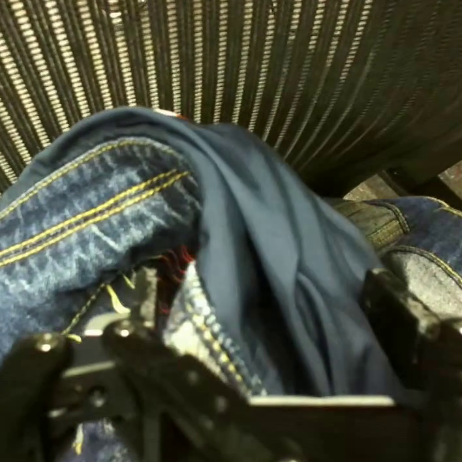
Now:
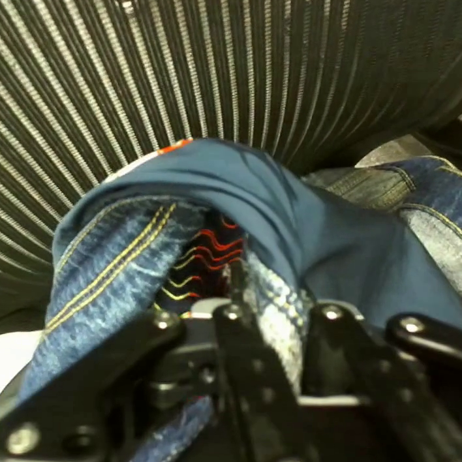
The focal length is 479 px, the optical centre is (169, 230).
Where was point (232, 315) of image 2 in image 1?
moved
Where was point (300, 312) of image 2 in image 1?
moved
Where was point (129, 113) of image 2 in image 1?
[67, 39]
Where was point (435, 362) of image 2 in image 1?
on the gripper
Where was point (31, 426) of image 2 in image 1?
on the gripper
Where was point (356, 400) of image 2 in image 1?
on the gripper
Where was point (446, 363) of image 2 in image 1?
on the gripper
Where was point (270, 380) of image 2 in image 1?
on the gripper
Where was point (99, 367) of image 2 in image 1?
on the gripper
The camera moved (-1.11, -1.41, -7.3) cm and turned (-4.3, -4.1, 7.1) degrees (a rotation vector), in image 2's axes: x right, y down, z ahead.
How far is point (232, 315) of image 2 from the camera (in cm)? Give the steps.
Same point in image 1: it moved, so can't triangulate
Estimated depth ≈ 12.5 cm
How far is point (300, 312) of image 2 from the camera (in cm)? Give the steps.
Same point in image 1: it moved, so can't triangulate
Estimated depth ≈ 13.5 cm
